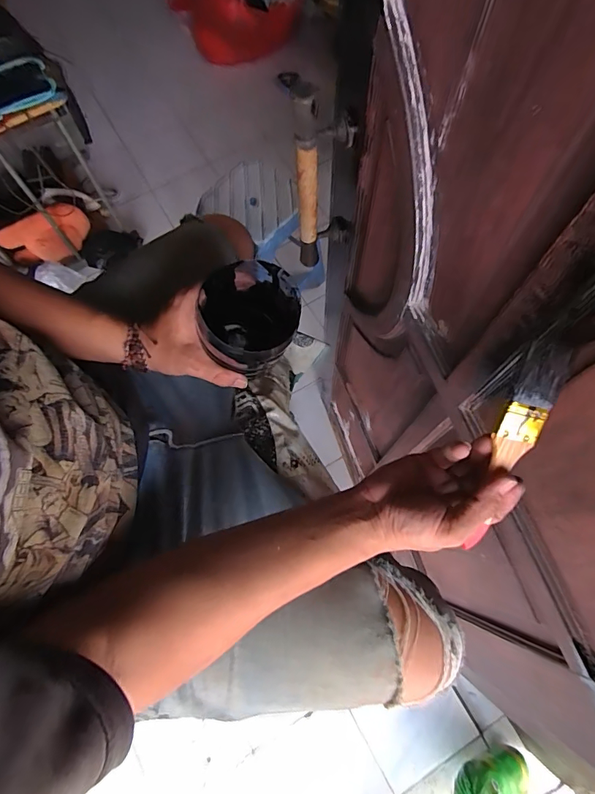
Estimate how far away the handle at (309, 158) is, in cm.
58.6
